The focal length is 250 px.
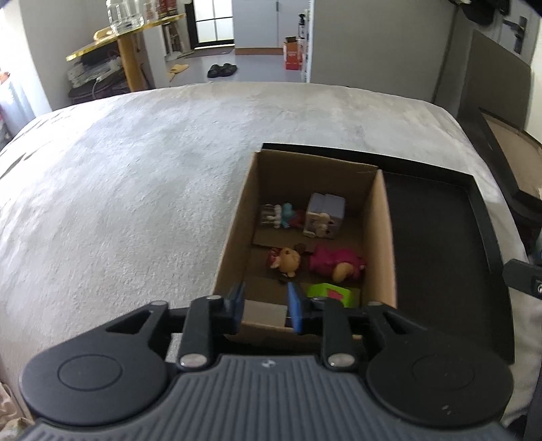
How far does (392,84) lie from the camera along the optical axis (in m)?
1.28

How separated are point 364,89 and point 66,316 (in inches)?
68.41

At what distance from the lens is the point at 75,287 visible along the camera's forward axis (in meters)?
0.28

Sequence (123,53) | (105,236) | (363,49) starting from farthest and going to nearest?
(363,49)
(123,53)
(105,236)

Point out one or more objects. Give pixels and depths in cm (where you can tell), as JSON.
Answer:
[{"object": "green toy", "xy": [330, 293]}, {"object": "box", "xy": [230, 244], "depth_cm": 21.2}, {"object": "cube", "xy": [325, 217], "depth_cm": 27.3}]

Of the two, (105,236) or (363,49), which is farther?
(363,49)

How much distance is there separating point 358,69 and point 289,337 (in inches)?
62.57

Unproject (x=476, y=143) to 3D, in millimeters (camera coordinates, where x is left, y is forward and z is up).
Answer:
(-606, 514, 241)

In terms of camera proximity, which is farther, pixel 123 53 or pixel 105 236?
pixel 123 53

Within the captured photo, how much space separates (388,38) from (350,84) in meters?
0.41

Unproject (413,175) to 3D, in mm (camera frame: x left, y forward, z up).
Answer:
(-251, 374, 87)

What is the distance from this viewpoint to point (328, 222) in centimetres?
28.0

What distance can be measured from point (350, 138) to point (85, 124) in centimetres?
75.5

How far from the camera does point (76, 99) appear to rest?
1.02 m

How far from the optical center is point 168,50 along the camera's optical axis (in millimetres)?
2246

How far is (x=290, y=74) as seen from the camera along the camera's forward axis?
1761 mm

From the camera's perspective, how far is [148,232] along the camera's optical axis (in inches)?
12.89

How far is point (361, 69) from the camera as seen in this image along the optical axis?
4.084 feet
